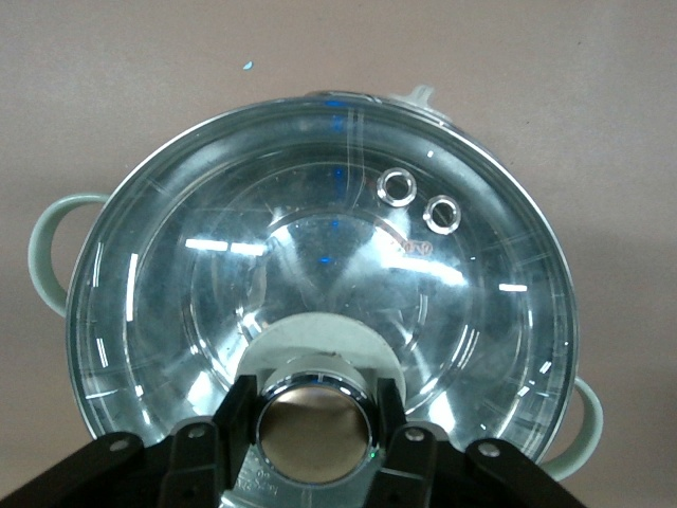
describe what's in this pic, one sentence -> A black gripper is at the round knob of a clear glass lid on a pot with pale green handles, sitting on a plain brownish surface.
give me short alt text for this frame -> Gripper at a glass pot lid's knob
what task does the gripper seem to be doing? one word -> Grasping
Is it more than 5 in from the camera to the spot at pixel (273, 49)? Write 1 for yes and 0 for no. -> 1
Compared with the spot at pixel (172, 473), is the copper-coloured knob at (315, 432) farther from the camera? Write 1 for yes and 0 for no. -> 1
